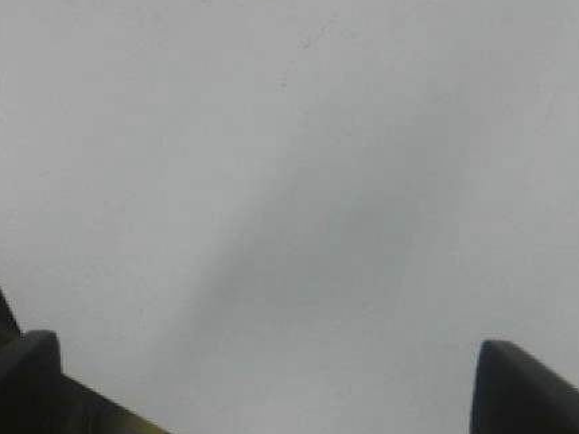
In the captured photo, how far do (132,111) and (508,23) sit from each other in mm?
187

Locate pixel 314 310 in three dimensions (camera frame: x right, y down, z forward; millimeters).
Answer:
(12, 44, 316)

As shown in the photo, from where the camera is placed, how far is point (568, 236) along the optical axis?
34.7 cm

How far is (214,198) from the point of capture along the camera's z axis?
30.4 centimetres

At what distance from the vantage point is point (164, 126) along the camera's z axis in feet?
0.976

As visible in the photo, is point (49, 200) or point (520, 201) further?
point (520, 201)

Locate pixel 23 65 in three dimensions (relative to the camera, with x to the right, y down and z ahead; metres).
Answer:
(-0.112, -0.064, 0.284)

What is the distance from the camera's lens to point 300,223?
1.027 ft

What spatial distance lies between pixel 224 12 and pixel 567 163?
0.614 ft

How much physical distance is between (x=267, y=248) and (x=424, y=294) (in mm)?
81

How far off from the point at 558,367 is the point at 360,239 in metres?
0.125

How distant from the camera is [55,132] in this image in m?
0.288

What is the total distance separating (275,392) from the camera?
31.3 cm

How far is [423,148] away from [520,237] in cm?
6.8

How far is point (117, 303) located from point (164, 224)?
40 mm

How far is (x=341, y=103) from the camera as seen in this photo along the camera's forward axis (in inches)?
12.41

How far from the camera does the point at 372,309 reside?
323mm

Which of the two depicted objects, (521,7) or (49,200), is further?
(521,7)

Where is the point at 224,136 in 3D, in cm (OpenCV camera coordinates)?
(-3.0, -3.6, 30.3)

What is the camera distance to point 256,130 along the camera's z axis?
306mm
